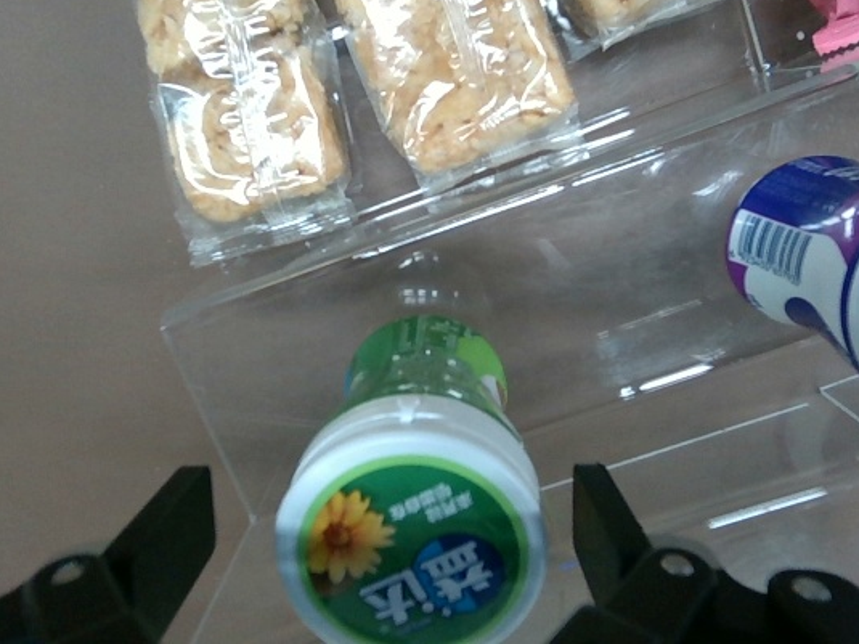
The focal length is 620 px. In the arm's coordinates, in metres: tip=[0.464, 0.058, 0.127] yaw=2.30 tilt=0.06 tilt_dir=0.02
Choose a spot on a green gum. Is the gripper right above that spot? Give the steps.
Green gum: pixel (410, 511)
Where the gripper would land: (398, 472)
Gap right in the picture: about 0.006 m
Gap up in the picture: about 0.011 m (as if seen from straight overhead; perspective puts the point's pixel below the landing spot)
Picture right, in the arm's axes = (cos(yaw), sin(yaw)) = (cos(2.30), sin(2.30)) = (-0.666, 0.746)
Picture up, in the arm's axes = (-sin(yaw), cos(yaw)) = (-0.746, -0.666)
Move = gap right * picture right + gap up * picture up = 0.006 * (-0.666, 0.746) + 0.011 * (-0.746, -0.666) = (-0.012, -0.003) m
Target = tip + move = (0.464, 0.058) + (-0.012, -0.003) = (0.452, 0.055) m
Length of the move = sqrt((-0.012)^2 + (-0.003)^2) = 0.012 m
Lined up (within 0.02 m)? 0.012 < 0.02, so yes
